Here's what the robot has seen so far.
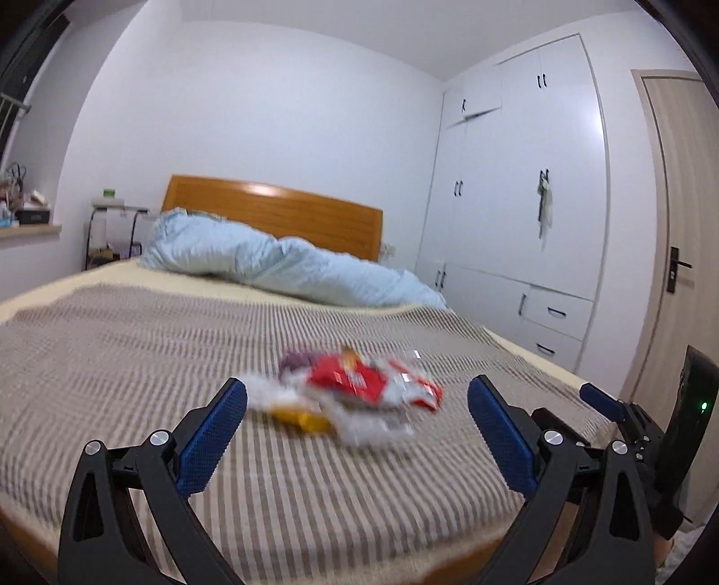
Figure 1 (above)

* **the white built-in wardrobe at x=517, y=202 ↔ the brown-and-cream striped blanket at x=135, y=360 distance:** 1.9 m
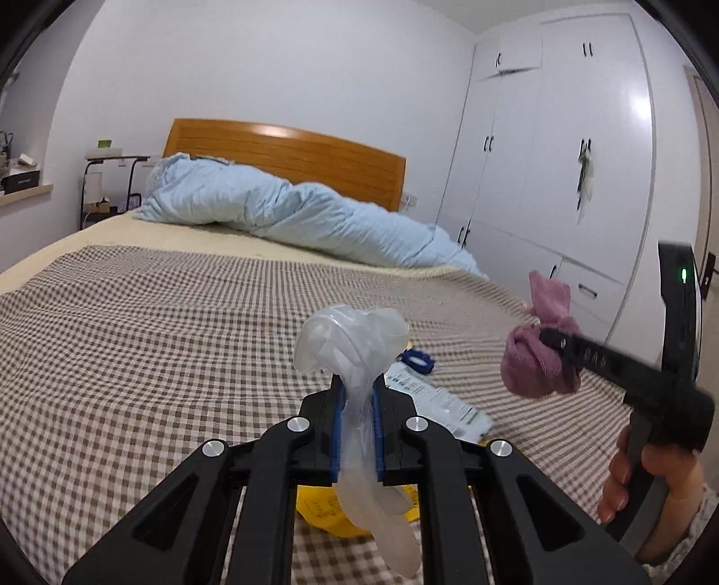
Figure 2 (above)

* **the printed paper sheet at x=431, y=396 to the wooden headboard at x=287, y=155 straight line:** 1.8 m
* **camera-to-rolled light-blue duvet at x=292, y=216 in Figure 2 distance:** 0.9 m
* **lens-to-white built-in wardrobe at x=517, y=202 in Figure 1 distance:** 1.4 m
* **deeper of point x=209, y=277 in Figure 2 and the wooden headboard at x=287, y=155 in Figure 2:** the wooden headboard at x=287, y=155 in Figure 2
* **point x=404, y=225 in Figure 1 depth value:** 2.4 m
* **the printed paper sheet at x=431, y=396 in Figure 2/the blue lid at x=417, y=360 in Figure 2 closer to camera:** the printed paper sheet
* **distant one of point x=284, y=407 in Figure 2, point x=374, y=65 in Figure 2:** point x=374, y=65 in Figure 2
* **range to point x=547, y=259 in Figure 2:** 1.2 m
